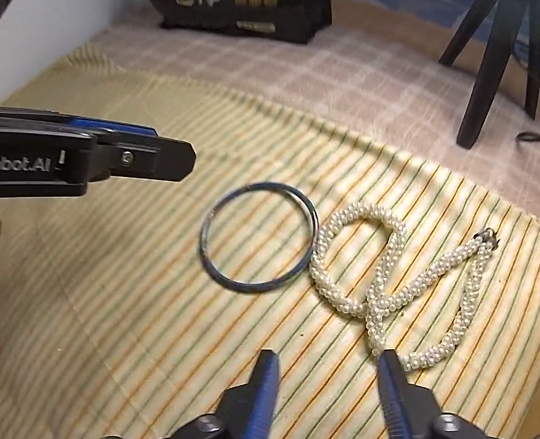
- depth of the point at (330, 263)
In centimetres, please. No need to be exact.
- 18 centimetres
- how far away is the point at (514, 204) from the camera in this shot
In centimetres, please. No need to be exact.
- 19 centimetres
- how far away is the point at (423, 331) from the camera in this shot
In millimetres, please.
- 153 millimetres
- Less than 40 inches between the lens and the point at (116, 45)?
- yes
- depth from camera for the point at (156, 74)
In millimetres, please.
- 320 millimetres
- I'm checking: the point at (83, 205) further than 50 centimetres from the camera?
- no
